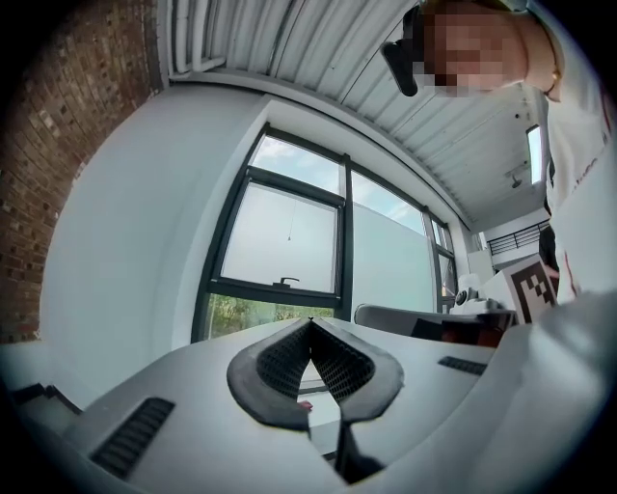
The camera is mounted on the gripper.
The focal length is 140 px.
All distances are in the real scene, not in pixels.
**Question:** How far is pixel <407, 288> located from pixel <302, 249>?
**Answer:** 1.30 m

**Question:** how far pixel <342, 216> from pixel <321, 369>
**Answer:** 1.22 m

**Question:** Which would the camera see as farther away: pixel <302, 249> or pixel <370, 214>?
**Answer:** Pixel <370, 214>

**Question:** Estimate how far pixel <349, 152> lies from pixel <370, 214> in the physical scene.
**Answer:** 0.76 m

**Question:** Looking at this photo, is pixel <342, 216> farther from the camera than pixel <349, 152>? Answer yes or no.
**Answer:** No

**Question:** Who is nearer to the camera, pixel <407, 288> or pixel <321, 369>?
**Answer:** Pixel <321, 369>

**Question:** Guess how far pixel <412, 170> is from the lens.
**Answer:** 1.59 m

